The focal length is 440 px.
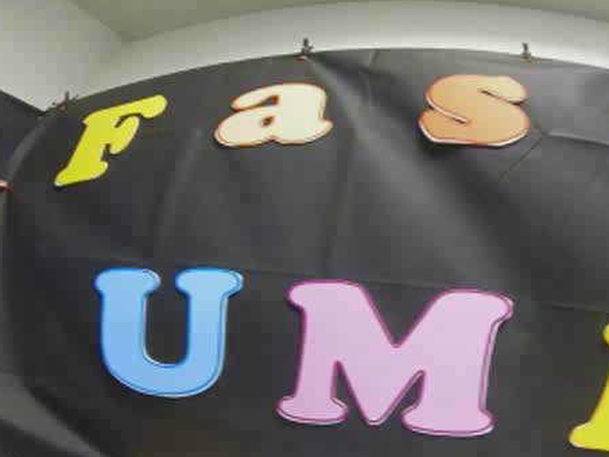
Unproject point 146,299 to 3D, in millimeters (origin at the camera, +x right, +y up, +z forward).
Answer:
(-305, -140, 777)

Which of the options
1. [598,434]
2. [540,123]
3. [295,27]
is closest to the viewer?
[598,434]

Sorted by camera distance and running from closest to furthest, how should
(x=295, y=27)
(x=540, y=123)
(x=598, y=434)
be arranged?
(x=598, y=434), (x=540, y=123), (x=295, y=27)

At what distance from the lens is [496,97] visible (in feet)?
2.350

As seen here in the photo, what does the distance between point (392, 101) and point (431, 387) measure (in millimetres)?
581

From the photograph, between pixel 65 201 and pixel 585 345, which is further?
pixel 65 201

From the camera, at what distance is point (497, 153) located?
672 mm

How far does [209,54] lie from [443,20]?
0.826m

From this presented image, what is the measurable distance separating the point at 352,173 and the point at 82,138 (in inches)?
22.68

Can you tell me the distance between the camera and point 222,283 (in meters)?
0.733

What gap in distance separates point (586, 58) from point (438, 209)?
3.260ft

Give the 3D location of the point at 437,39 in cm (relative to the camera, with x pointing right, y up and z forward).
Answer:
(39.6, 72.8, 124.7)

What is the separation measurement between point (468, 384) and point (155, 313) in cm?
58.0

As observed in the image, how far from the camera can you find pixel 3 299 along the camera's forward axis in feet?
2.307

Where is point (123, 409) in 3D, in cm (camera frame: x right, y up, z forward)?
(-38.1, -38.8, 74.7)

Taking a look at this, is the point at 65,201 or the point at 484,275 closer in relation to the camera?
the point at 484,275

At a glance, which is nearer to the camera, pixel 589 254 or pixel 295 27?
pixel 589 254

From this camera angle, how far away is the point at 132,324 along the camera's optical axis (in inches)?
29.82

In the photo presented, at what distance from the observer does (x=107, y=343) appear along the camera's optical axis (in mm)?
755

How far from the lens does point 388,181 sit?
2.277 ft

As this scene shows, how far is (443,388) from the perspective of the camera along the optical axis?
60.6 centimetres

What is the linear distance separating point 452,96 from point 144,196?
628 millimetres

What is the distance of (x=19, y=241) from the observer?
28.77 inches
